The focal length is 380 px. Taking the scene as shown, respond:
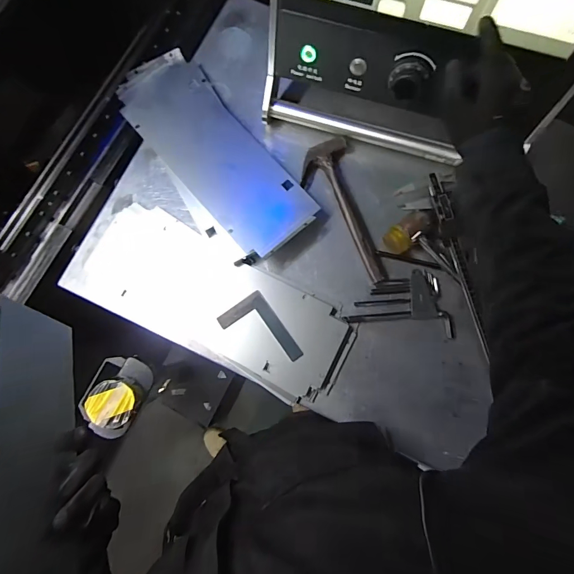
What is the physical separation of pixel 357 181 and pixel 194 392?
43.10 inches

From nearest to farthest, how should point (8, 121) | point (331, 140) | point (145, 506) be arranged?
point (331, 140), point (8, 121), point (145, 506)

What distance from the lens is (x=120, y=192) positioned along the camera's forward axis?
0.665 metres

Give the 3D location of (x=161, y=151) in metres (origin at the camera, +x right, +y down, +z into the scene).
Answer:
(-0.221, -0.239, 0.660)

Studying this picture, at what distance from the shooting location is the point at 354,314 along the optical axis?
0.616 m

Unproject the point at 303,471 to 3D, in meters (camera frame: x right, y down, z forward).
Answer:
(0.018, 0.197, 0.400)

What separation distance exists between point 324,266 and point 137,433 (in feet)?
3.623

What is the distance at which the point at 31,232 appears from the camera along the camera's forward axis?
0.656 m

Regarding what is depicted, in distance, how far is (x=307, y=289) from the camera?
0.627m

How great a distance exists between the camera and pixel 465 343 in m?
0.608

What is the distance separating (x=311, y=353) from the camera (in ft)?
1.945

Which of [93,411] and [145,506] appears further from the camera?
[145,506]

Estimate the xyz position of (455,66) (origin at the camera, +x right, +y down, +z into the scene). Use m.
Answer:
(0.201, -0.263, 0.447)

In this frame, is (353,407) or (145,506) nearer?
(353,407)

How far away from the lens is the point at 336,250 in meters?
0.645

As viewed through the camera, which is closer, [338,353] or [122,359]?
[338,353]

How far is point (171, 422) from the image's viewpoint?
54.72 inches

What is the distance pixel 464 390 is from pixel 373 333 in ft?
0.535

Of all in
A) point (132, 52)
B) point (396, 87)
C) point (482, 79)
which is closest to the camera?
point (482, 79)

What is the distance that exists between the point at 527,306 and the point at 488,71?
10.33 inches

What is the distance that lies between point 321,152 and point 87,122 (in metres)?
0.423

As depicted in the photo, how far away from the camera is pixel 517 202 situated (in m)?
0.396

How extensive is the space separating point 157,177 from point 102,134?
0.144 m
